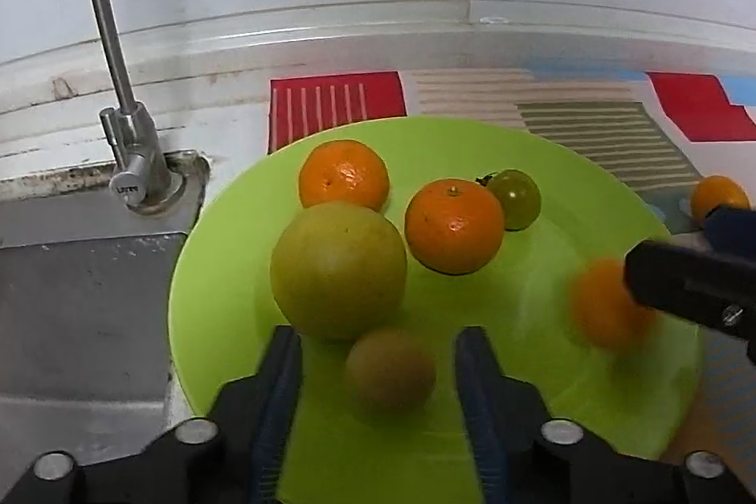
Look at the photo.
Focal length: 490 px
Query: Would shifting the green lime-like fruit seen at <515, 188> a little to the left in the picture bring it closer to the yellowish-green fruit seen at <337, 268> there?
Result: yes
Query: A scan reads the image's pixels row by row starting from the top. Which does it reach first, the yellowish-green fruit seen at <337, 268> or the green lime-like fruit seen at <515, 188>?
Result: the green lime-like fruit
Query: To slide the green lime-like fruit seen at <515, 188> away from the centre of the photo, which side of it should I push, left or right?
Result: left
